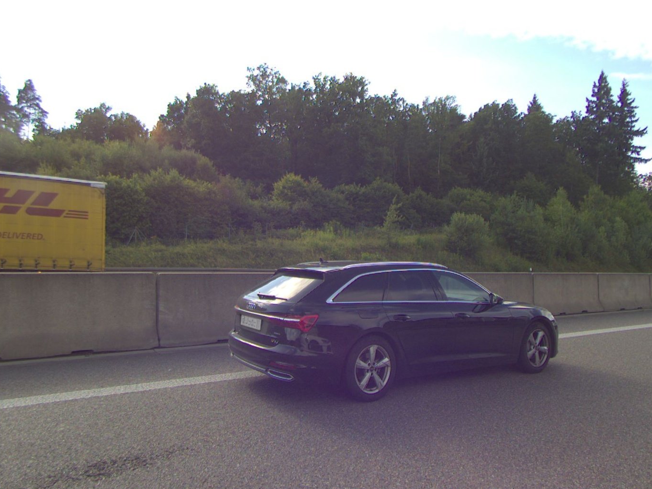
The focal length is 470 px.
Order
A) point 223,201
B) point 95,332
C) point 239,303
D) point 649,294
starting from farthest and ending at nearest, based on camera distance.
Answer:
1. point 223,201
2. point 649,294
3. point 95,332
4. point 239,303

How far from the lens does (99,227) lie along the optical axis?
54.4 feet

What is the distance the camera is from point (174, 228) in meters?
37.4

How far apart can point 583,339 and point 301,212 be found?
37.5m

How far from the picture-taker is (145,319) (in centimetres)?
738

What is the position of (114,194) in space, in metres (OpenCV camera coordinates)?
(-7.87, -1.80, 16.84)

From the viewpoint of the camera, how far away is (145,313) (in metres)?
7.37

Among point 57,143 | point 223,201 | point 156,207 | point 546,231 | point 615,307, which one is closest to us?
point 615,307

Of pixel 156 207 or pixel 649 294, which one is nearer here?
pixel 649 294

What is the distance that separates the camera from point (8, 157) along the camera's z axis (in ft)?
151

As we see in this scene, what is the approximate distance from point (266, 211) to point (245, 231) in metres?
5.65

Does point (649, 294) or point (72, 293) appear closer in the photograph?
point (72, 293)

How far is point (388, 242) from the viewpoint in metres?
42.5

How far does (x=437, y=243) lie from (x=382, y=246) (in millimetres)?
7998

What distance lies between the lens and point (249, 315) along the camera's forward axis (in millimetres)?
4740

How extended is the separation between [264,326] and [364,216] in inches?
1908

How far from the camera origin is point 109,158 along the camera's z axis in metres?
51.6

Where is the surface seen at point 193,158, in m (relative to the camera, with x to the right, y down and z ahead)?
(-17.66, -10.96, 61.54)

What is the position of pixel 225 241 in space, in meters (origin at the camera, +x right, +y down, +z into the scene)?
(-7.30, -0.17, 33.37)

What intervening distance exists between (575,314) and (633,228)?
221ft

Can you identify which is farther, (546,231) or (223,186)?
(546,231)

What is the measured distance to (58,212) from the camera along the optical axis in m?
15.8

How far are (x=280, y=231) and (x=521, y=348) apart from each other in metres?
35.8
